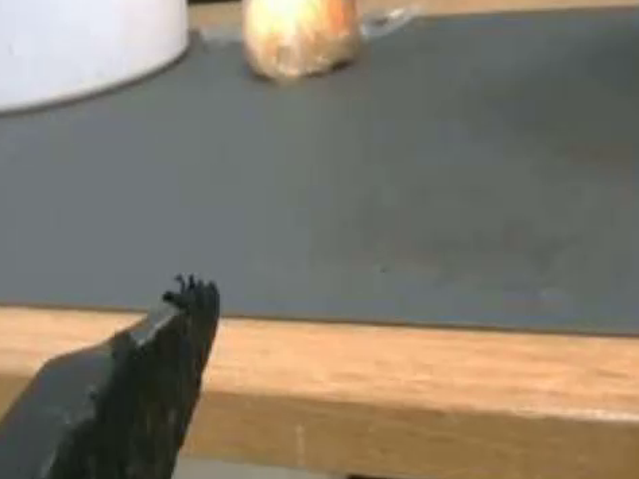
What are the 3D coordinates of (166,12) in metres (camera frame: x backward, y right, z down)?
(-0.539, -0.112, -0.128)

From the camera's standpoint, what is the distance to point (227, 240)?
0.30m

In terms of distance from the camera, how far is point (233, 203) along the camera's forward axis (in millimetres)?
334

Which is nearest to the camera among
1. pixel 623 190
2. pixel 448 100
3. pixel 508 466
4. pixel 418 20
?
pixel 508 466

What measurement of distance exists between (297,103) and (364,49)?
10.7cm

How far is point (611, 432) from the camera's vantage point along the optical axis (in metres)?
0.19

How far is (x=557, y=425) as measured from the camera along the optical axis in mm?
196

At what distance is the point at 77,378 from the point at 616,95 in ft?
1.11

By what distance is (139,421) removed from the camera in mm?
105

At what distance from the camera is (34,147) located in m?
0.45

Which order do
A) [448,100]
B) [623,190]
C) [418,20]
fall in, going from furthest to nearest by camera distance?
[418,20] > [448,100] > [623,190]

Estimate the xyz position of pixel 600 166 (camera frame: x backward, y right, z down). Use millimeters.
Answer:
(-293, 131, -26)

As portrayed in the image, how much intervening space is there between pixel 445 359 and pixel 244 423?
0.07 m

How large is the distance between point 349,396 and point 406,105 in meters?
0.21

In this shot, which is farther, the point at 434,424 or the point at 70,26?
the point at 70,26

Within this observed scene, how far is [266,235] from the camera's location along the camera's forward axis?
30.3 cm

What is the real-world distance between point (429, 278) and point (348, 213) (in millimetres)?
62

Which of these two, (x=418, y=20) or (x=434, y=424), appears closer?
(x=434, y=424)

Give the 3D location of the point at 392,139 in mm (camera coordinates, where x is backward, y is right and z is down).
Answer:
(-362, 41, -41)

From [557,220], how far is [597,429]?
0.09 m

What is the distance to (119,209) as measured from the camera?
354 millimetres

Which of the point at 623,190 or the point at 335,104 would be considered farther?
the point at 335,104

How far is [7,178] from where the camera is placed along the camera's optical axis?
16.44 inches
